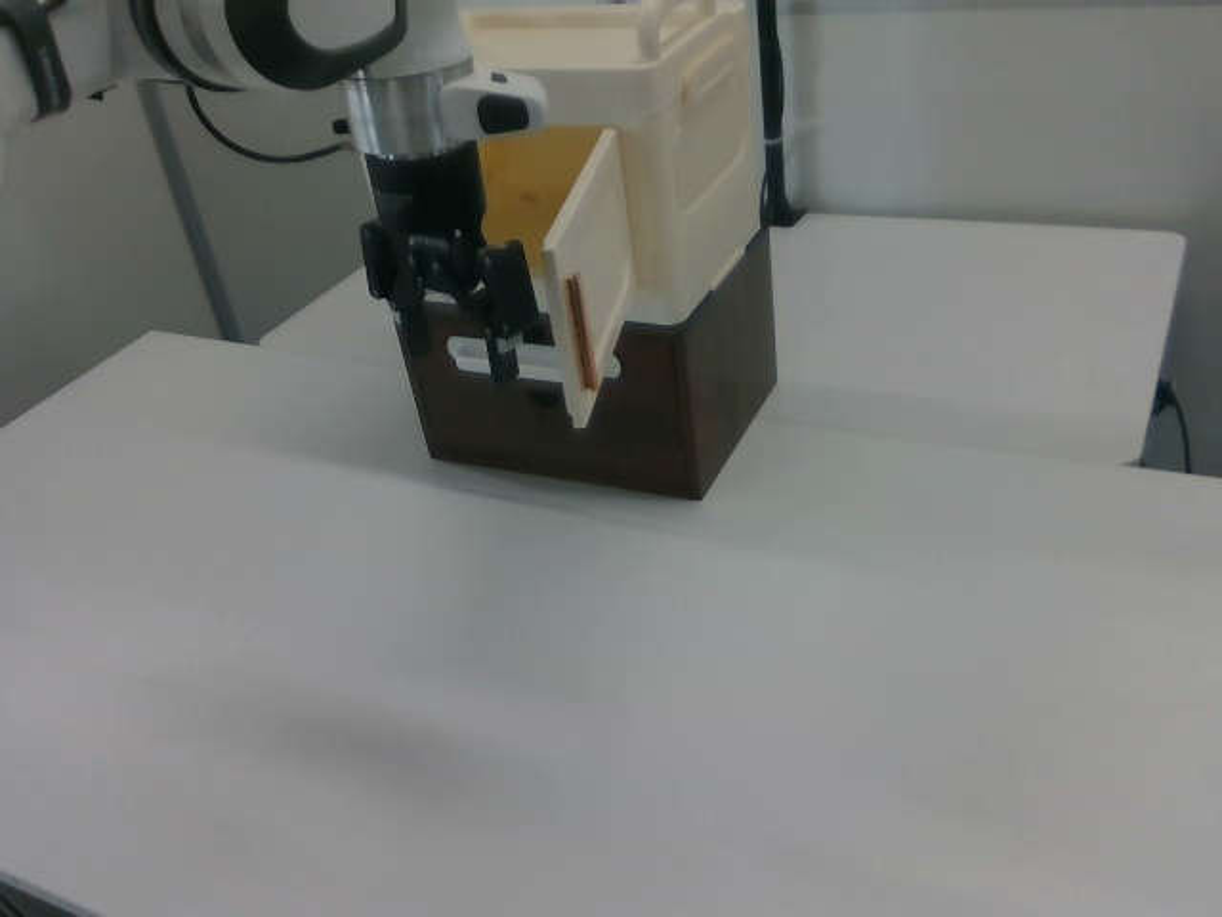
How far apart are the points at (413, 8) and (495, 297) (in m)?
0.186
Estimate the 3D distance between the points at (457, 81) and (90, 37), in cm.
21.2
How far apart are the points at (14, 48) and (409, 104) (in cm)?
21.9
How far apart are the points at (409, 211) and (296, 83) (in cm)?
12.7
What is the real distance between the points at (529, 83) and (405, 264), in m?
0.153
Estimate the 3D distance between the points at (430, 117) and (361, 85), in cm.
4.6
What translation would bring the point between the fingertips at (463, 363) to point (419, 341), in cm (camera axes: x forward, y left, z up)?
2.0, 3.6, 1.9
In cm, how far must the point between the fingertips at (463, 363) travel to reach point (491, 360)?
5.0
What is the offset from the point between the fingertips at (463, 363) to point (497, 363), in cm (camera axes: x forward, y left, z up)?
-4.3, -3.0, -0.3
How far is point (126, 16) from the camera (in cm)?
67.9
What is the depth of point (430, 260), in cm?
79.5
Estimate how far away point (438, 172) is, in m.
0.754
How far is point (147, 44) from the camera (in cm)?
68.7
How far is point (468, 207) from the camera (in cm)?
77.6
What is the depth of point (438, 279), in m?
0.801
